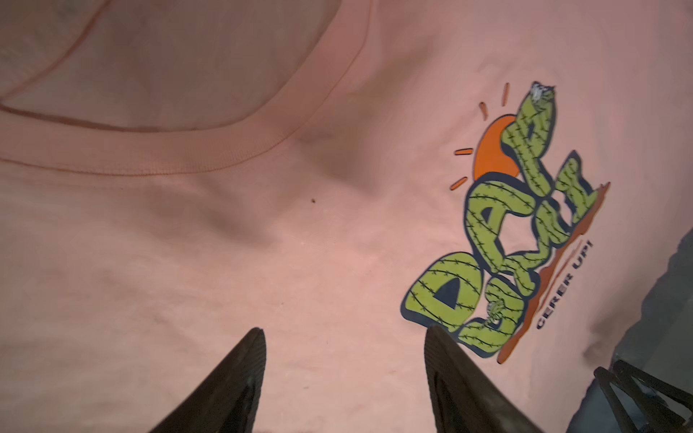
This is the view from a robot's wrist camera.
Euclidean the collar at (187, 157)–pixel (200, 71)	0.03m.
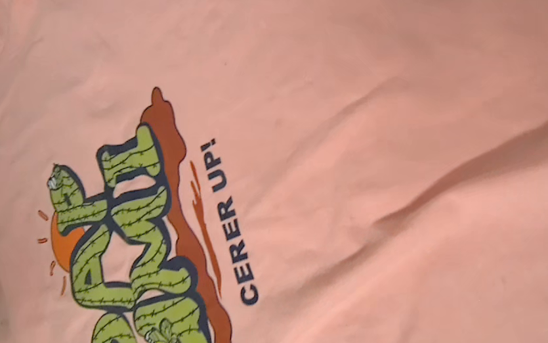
Euclidean the large peach-pink t-shirt at (407, 124)–pixel (159, 336)	0.24m.
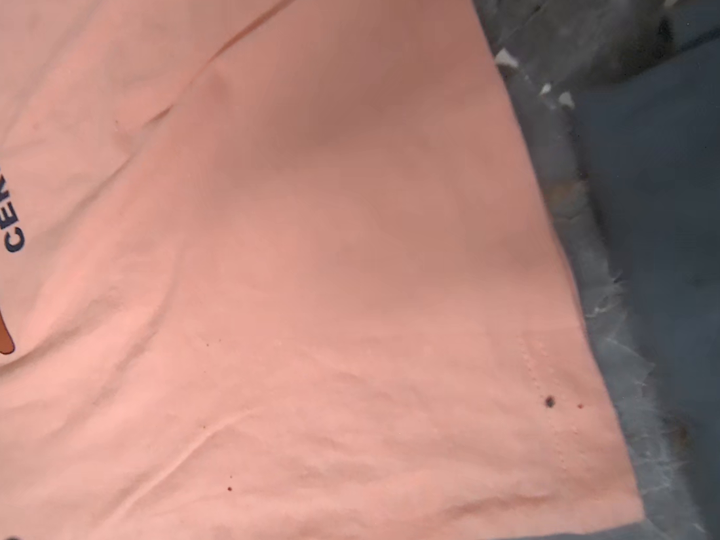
Euclidean pixel (658, 194)–pixel (208, 252)	0.16m.
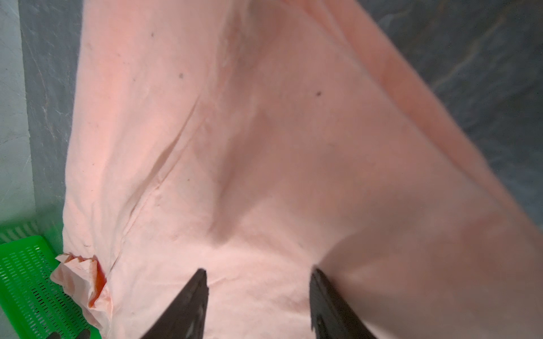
Euclidean pixel (383, 256)–pixel (302, 317)	0.06m.
